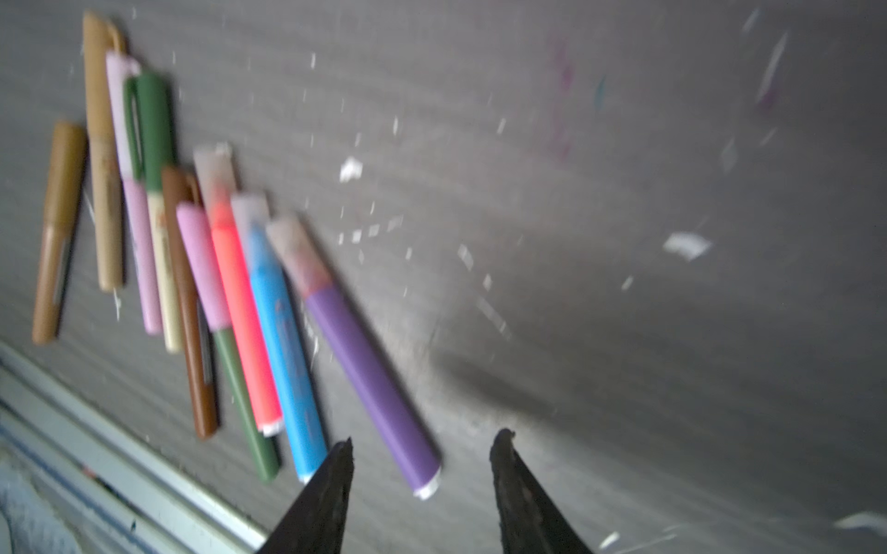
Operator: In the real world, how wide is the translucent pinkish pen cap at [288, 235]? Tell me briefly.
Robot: roughly 17mm
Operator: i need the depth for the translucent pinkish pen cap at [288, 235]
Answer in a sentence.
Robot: Its depth is about 148mm.
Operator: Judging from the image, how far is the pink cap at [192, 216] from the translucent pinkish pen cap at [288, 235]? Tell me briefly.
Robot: Around 49mm.
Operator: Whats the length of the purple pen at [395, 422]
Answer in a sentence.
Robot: I'd put the purple pen at [395, 422] at 138mm.
